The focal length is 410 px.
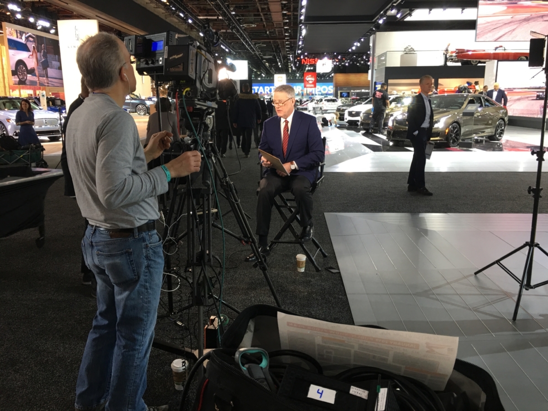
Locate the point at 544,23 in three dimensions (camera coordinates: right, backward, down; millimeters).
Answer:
(7567, -11594, -5076)

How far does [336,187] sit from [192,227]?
4.65 metres

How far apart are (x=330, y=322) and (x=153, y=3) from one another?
1465 cm

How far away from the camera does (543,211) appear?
16.2ft

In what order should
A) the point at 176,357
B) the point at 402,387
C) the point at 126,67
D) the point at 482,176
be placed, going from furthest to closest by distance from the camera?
1. the point at 482,176
2. the point at 176,357
3. the point at 126,67
4. the point at 402,387

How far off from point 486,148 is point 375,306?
904 cm

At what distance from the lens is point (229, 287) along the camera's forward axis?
3.00 metres

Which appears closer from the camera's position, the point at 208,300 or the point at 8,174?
the point at 208,300

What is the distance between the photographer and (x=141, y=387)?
1551 mm

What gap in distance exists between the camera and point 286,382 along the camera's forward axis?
1085 millimetres

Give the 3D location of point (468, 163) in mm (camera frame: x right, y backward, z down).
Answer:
(3825, -8141, -829)

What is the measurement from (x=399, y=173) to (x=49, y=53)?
1445 cm

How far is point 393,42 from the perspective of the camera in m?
19.7

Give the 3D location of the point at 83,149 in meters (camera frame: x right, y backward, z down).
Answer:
(-0.60, -1.31, -0.18)

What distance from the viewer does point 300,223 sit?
135 inches

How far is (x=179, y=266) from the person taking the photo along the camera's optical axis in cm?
311

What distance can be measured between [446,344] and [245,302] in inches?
70.4

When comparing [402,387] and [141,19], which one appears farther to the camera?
[141,19]

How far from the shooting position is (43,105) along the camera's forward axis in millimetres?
14688

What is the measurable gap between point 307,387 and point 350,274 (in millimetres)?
2219

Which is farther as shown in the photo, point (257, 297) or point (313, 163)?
point (313, 163)

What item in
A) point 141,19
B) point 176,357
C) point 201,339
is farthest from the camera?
point 141,19

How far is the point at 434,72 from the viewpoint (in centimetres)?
1903
